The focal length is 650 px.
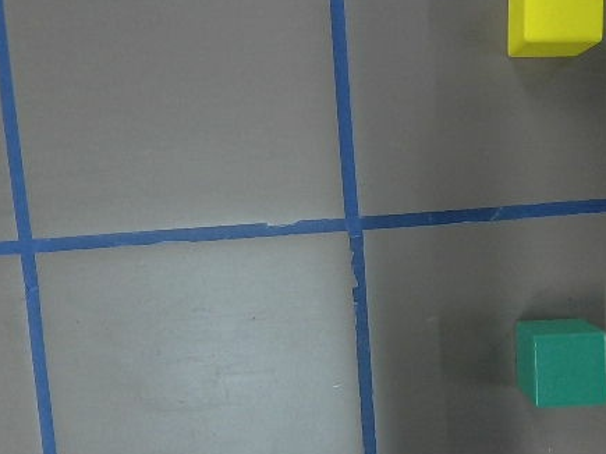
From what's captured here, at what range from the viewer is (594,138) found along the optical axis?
17.74 inches

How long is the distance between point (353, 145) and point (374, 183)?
0.101 feet

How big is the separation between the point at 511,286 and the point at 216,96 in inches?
9.94

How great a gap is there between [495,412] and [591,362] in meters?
0.089

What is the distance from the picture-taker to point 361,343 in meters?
0.471

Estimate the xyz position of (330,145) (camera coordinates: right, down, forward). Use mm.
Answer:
(20, -58, 465)

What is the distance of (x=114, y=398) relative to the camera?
48.7cm

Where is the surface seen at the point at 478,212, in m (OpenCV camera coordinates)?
(0.127, -0.011, 0.460)

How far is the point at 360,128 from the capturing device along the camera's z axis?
1.517ft

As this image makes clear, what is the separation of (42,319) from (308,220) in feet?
0.687

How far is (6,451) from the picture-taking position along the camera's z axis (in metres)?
0.496

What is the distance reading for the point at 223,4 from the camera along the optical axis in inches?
18.29

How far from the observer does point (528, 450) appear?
466mm

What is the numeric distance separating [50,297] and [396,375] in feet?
0.854

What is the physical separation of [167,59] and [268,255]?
0.156 meters

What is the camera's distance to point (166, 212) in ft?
1.562

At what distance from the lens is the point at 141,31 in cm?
47.0

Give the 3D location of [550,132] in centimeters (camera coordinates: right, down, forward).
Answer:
(17.6, -6.7, 45.3)
